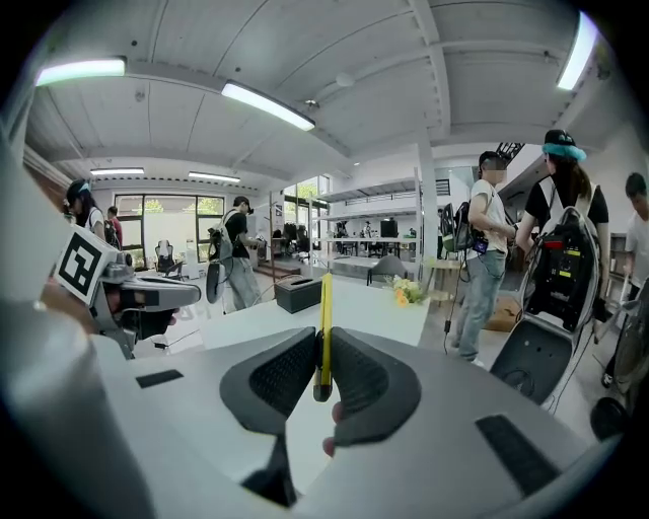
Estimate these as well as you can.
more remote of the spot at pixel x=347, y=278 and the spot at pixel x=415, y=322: the spot at pixel x=347, y=278
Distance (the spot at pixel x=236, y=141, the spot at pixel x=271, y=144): 2.1 feet
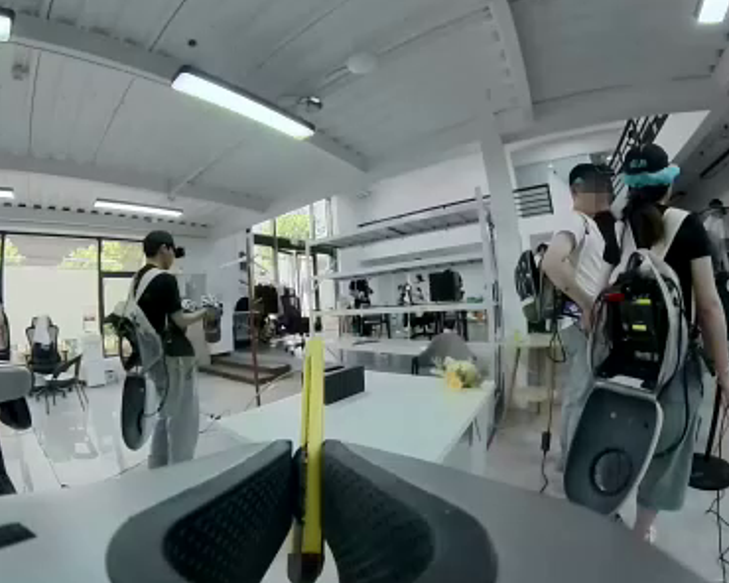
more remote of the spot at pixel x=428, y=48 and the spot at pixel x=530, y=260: the spot at pixel x=428, y=48
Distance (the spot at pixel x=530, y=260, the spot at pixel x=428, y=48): 5.4 feet
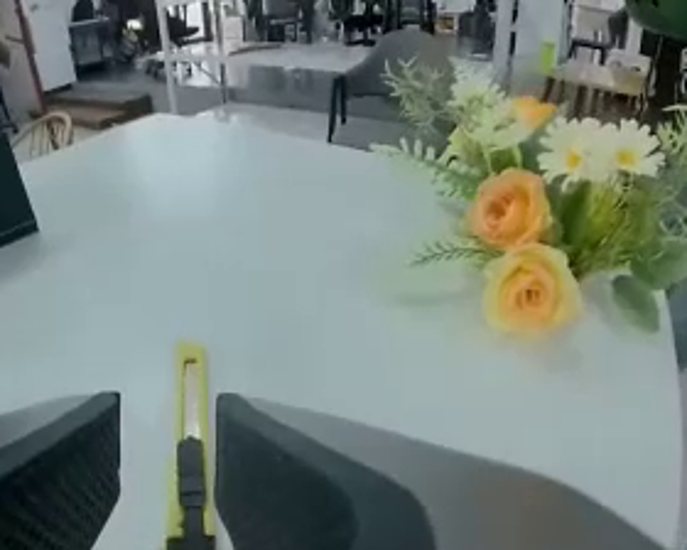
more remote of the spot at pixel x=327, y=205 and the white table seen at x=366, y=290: the spot at pixel x=327, y=205
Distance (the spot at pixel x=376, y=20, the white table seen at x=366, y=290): 15.8 feet
